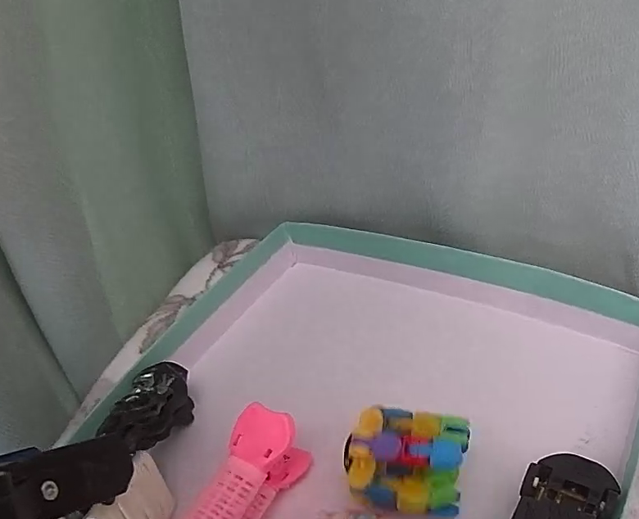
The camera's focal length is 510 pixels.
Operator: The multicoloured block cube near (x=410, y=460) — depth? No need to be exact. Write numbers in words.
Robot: one hundred sixty-two millimetres
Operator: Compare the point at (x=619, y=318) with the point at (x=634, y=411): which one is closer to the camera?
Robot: the point at (x=634, y=411)
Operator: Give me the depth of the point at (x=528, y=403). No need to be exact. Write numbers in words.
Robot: two hundred three millimetres
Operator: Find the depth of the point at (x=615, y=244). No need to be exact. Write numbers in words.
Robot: two hundred thirty-four millimetres
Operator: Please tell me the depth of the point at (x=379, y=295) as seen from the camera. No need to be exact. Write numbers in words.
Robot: two hundred eighty-seven millimetres
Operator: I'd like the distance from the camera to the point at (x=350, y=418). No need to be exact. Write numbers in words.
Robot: two hundred nineteen millimetres
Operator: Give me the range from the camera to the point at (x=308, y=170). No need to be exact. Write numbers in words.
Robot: two hundred ninety-seven millimetres
